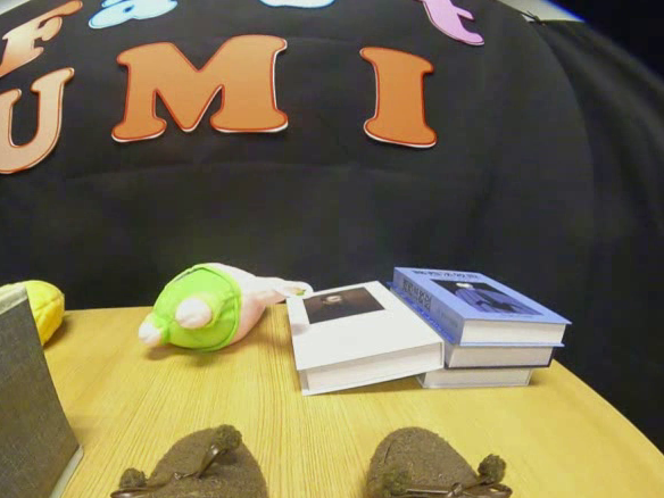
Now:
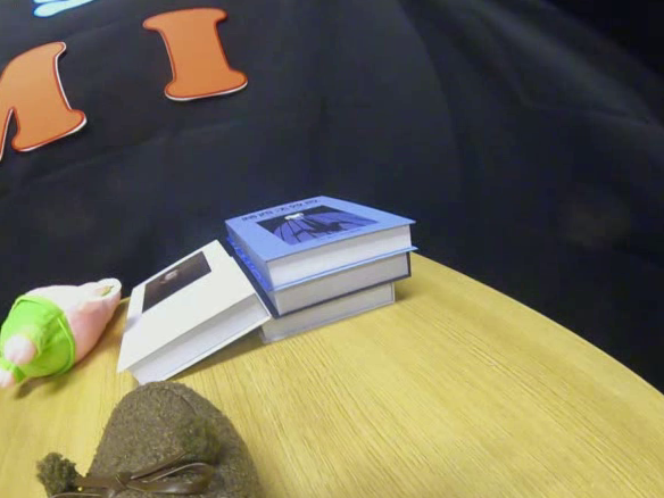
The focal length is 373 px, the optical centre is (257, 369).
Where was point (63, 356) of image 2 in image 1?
[222, 335]
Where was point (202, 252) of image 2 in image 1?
[365, 288]
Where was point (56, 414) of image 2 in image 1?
[203, 389]
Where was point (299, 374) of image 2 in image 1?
[455, 420]
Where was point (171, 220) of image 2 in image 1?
[332, 246]
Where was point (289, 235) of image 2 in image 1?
[472, 302]
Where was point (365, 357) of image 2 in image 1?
[507, 420]
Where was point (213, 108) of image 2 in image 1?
[400, 156]
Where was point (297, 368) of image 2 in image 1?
[453, 415]
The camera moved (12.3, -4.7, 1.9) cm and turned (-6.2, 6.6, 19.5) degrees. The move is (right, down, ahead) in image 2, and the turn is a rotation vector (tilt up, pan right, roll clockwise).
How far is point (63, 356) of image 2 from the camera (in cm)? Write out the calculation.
Match in image 1: (222, 335)
Lens distortion: too large to triangulate
Estimated depth ≈ 40.9 cm
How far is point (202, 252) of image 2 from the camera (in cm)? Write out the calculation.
Match in image 1: (365, 288)
Lens distortion: too large to triangulate
Estimated depth ≈ 51.0 cm
